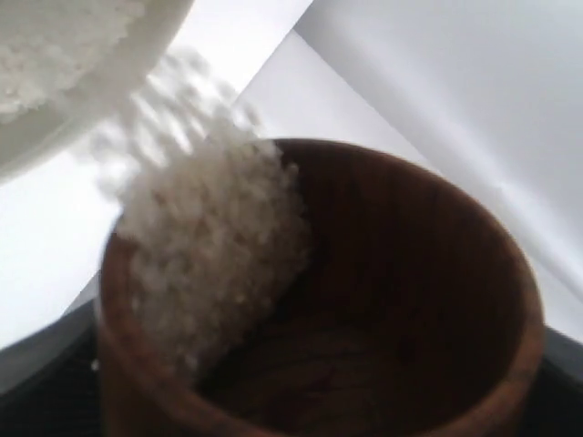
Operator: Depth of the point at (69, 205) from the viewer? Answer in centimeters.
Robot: About 26.1 centimeters
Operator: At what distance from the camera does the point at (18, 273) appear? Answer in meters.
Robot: About 0.266 meters
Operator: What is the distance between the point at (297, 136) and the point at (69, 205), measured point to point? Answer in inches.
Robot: About 6.6 inches
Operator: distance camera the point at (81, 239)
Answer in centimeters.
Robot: About 30.4 centimeters
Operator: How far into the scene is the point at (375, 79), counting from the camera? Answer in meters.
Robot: About 0.356 meters
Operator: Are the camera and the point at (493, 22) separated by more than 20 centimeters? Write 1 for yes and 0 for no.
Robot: 1
